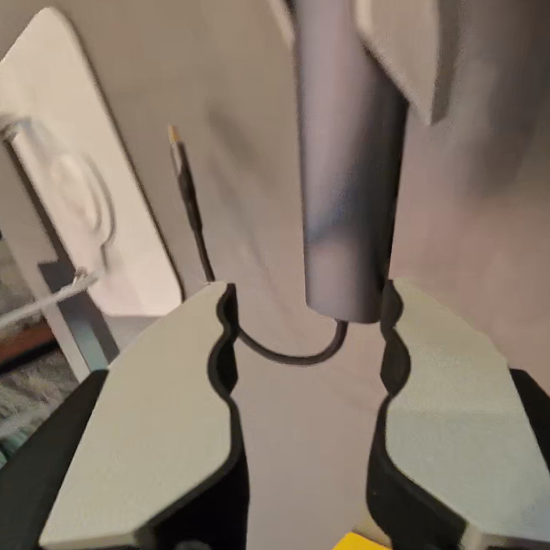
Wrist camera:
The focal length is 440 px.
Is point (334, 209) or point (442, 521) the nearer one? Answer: Point (442, 521), I think.
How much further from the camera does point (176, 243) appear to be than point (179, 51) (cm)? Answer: 7.7 centimeters behind.
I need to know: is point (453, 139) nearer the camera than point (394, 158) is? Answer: Nope
